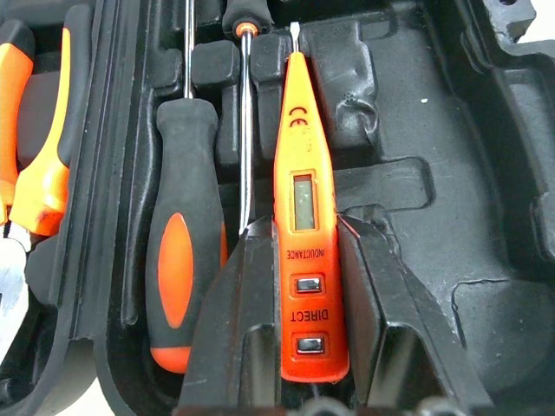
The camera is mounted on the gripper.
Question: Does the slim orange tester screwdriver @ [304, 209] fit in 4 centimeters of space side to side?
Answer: Yes

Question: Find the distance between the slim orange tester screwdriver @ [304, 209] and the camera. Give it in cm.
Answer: Its depth is about 9 centimeters.

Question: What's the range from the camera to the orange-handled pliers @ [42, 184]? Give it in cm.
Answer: 12 centimeters.

